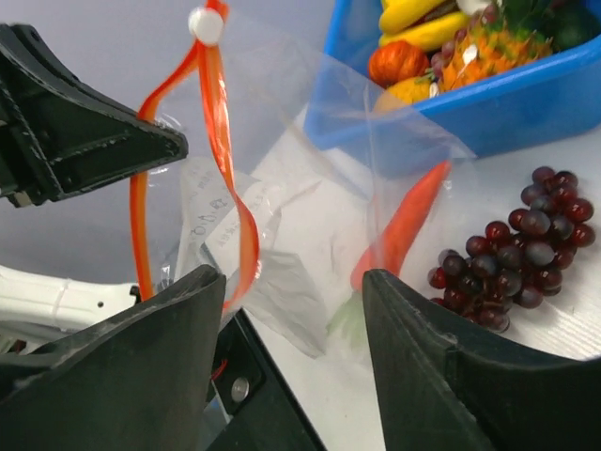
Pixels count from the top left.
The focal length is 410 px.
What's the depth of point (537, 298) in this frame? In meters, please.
0.315 m
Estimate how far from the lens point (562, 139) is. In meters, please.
0.395 m
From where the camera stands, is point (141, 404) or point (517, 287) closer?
point (141, 404)
